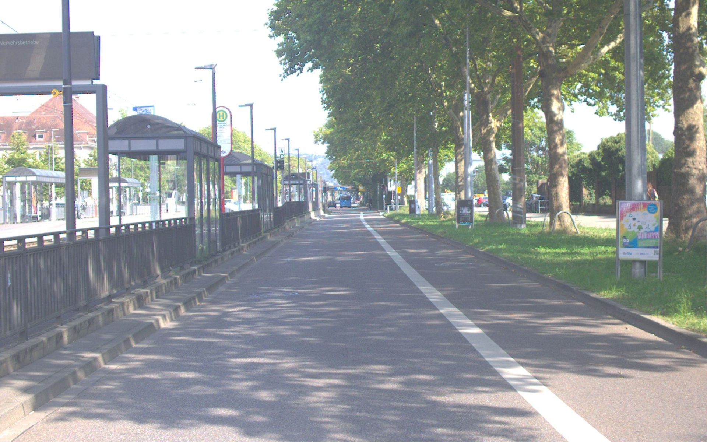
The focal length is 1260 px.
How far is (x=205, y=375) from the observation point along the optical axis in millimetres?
10992

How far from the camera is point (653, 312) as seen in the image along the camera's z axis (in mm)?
14242

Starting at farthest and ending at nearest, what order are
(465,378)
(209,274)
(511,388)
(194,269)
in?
1. (209,274)
2. (194,269)
3. (465,378)
4. (511,388)

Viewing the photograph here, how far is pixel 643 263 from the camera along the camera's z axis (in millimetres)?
22408

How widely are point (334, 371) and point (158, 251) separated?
8550 millimetres

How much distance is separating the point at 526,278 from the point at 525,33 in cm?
2482

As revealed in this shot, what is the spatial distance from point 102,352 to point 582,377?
454cm

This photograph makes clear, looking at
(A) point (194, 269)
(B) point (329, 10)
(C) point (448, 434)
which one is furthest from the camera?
(B) point (329, 10)

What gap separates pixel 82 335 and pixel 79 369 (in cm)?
229

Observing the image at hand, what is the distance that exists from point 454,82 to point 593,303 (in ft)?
167

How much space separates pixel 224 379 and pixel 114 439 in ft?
8.61

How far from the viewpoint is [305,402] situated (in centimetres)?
934

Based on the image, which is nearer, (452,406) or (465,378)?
(452,406)

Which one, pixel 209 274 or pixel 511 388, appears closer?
pixel 511 388

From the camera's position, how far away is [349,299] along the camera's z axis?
60.8 ft

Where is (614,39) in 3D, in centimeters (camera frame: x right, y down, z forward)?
(883, -587, 4227)

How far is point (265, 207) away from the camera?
137ft

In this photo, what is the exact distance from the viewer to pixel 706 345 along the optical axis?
459 inches

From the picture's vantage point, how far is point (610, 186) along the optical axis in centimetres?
7536

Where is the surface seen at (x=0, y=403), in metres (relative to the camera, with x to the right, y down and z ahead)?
(-2.48, 1.31, 8.91)

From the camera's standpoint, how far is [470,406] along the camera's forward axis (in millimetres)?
9004

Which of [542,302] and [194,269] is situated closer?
[542,302]

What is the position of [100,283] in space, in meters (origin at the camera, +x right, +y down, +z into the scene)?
(-2.91, 0.78, 14.65)
